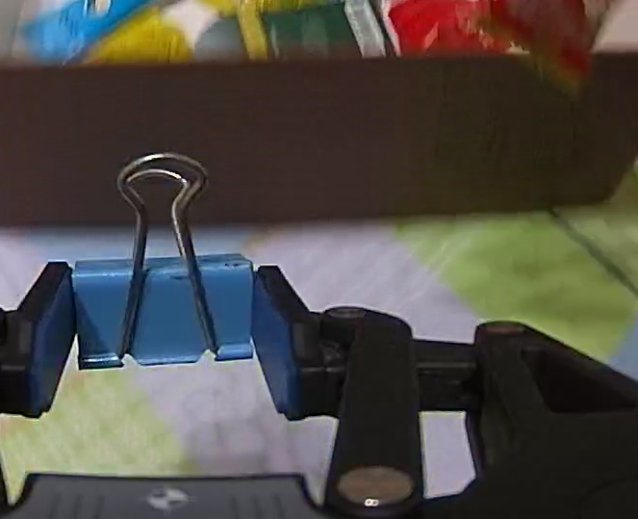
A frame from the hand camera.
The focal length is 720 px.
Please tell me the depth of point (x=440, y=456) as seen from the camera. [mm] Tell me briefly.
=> The estimated depth of point (x=440, y=456) from the camera is 305mm.
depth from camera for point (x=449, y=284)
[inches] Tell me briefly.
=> Point (x=449, y=284) is at a depth of 13.8in.
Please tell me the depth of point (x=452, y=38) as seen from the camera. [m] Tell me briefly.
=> Point (x=452, y=38) has a depth from the camera of 0.418m.
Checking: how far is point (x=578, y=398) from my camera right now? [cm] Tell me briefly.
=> The camera is separated from point (x=578, y=398) by 9.2cm.
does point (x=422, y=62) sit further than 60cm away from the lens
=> No.
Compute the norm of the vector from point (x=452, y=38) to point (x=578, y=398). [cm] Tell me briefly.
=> The straight-line distance between point (x=452, y=38) and point (x=578, y=398) is 36.2cm.
